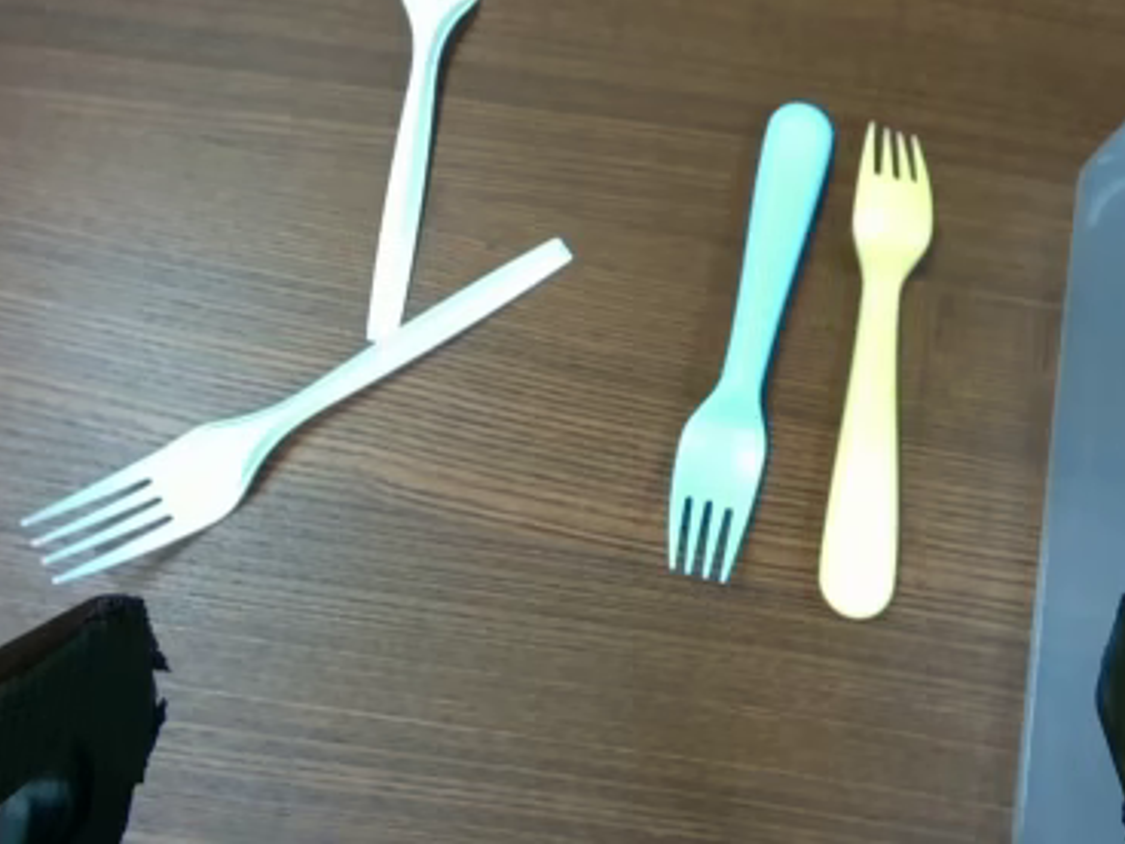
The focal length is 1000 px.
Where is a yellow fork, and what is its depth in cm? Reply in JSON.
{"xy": [894, 181], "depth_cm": 32.3}
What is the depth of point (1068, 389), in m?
0.311
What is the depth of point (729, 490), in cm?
29.1
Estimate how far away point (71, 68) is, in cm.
32.3
